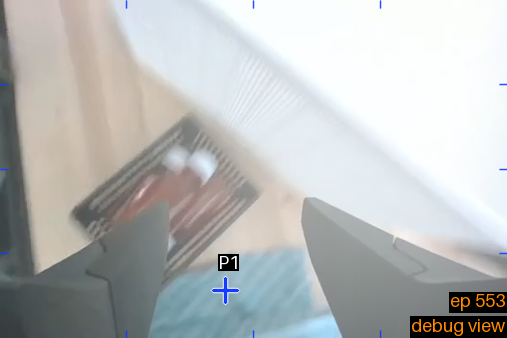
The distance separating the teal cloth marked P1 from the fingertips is 26.2 cm.
